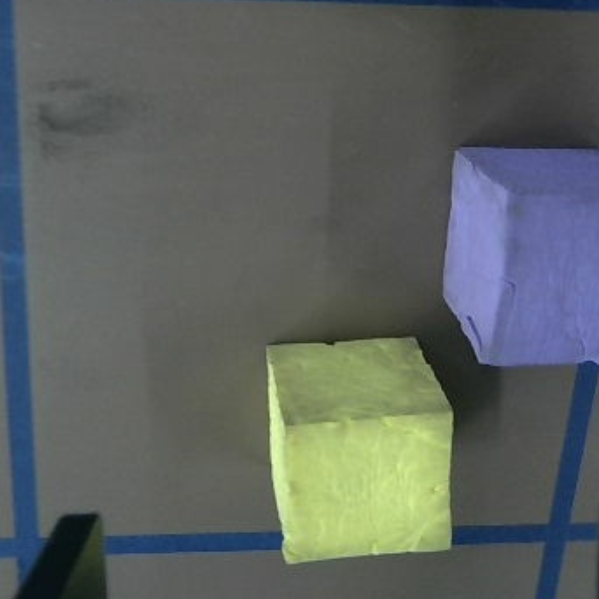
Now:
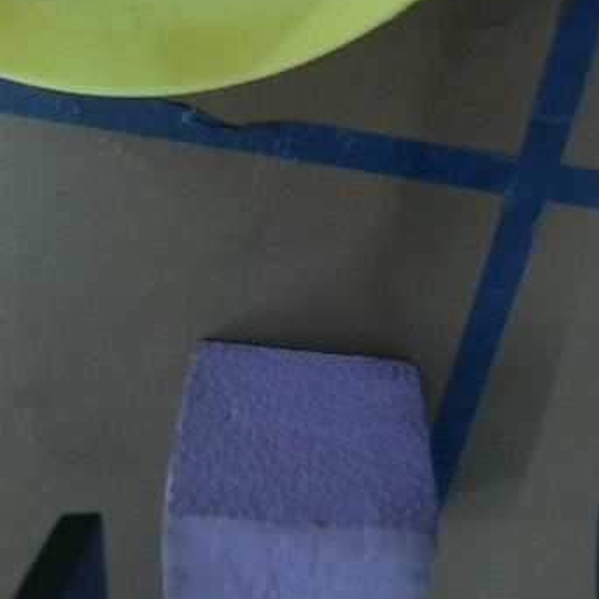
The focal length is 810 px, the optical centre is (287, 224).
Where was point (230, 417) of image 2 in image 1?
[505, 171]
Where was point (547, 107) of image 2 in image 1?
out of view
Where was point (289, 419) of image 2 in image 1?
[542, 169]
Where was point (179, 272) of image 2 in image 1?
[433, 104]
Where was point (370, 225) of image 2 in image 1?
[557, 48]
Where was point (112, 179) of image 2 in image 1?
[388, 40]
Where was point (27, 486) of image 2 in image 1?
[321, 306]
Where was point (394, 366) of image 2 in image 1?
[584, 149]
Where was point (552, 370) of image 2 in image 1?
out of view
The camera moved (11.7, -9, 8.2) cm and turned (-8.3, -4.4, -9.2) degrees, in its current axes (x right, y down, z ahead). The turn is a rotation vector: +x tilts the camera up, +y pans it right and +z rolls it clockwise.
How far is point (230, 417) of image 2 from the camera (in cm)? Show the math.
Match in image 1: (505, 171)
Lens distortion: small
With the camera's turn undone = (505, 171) rotated by (8.3, 4.4, 9.2) degrees = (593, 91)
Parallax in x = 593 - 230 = 363 px
Pixels from centre = 593 - 287 = 306 px
Depth = (focal length · move right - pixels from centre · move ahead) / parallax = (810 · 11.7 - 306 · 8.2) / 363 = (9477 - 2509.2) / 363 = 6967.8 / 363 = 19.2 cm
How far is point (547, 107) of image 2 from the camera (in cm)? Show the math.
Match in image 1: out of view, so can't triangulate
Depth by eye ≈ 18.9 cm
